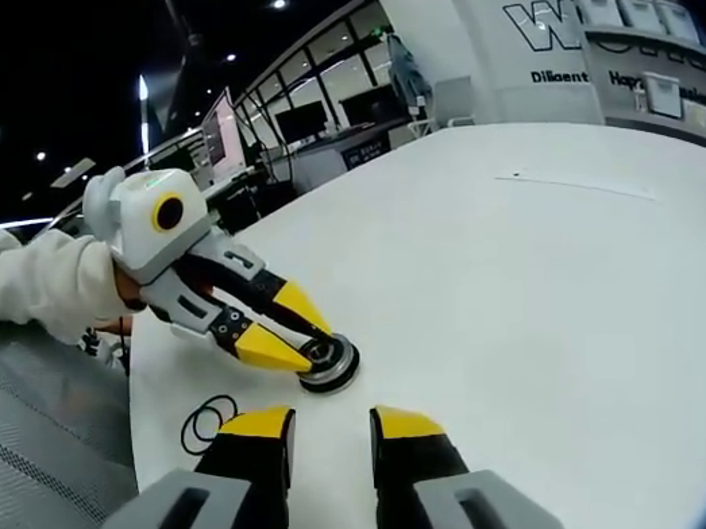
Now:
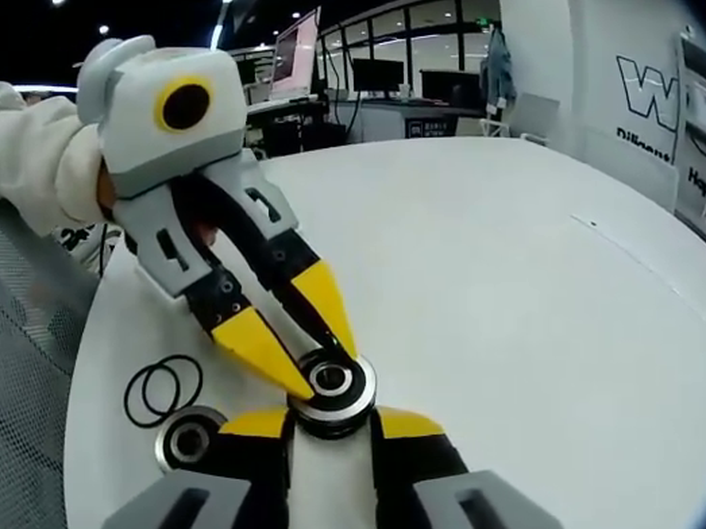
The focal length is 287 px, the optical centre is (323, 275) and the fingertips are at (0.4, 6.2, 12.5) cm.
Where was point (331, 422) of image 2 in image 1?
[326, 382]
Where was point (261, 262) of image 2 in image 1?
[250, 295]
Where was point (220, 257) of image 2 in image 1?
[223, 300]
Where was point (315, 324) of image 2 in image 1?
[300, 323]
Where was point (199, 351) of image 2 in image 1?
[229, 387]
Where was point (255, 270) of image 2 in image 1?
[248, 304]
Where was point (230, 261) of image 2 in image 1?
[230, 301]
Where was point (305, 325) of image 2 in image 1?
[295, 327]
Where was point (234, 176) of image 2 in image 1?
[212, 247]
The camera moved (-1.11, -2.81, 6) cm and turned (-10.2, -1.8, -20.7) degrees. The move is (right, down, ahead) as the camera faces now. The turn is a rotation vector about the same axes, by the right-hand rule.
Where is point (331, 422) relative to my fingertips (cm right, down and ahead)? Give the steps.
Match in image 1: (326, 382)
Lens distortion: too large to triangulate
Depth by eye ≈ 10.7 cm
Right of the camera ≈ 0.3 cm
Down from the camera ≈ 6.1 cm
Offset = (right, down, depth) - fingertips = (0.3, 6.1, 10.7) - (0.4, 6.2, 12.5) = (-0.1, -0.1, -1.8) cm
Between the fingers? yes
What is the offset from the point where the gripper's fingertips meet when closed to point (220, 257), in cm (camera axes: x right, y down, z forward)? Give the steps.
Match in image 1: (223, 300)
Lens distortion: too large to triangulate
Depth by eye ≈ 25.2 cm
Right of the camera ≈ -9.5 cm
Down from the camera ≈ -1.7 cm
Offset = (right, down, depth) - fingertips = (-9.5, -1.7, 25.2) - (0.4, 6.2, 12.5) = (-9.9, -7.9, 12.7) cm
Between the fingers? no
